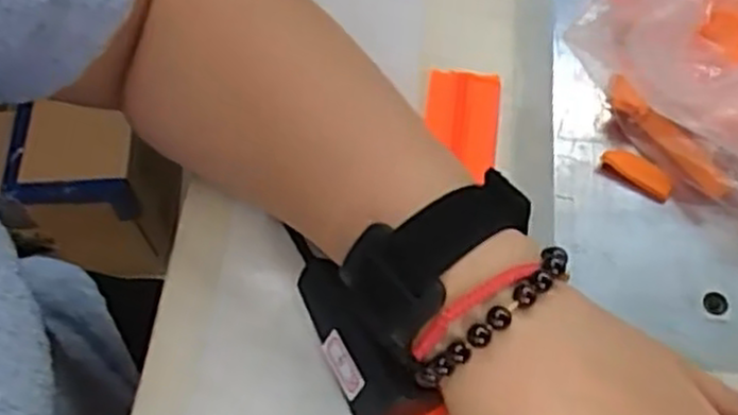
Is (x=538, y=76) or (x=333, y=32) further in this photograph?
(x=538, y=76)

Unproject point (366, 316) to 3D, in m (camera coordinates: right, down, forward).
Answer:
(-0.001, 0.042, 0.305)

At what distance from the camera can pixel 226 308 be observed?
358 mm

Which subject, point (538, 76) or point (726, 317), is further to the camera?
point (538, 76)

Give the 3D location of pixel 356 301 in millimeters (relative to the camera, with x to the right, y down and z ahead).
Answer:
(-5, 36, 308)

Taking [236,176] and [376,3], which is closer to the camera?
[236,176]

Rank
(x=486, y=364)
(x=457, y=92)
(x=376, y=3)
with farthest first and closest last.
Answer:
(x=376, y=3), (x=457, y=92), (x=486, y=364)

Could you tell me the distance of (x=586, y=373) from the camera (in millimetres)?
258

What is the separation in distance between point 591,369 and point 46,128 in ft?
2.895

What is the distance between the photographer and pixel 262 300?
35.8 cm

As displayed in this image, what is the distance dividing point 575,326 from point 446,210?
0.056m

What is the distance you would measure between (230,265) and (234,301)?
0.017 m

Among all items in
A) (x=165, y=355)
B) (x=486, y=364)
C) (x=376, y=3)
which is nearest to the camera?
(x=486, y=364)

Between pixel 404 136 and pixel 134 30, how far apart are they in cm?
13.9

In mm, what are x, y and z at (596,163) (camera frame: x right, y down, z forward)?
(105, -20, 372)

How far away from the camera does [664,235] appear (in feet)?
1.170

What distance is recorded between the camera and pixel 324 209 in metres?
0.317

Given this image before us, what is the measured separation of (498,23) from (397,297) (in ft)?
0.674

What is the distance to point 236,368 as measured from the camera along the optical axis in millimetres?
342

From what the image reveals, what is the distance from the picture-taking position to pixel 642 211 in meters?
0.363

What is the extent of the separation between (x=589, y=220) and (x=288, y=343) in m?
0.146

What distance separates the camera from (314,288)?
323mm

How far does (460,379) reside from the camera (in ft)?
0.852
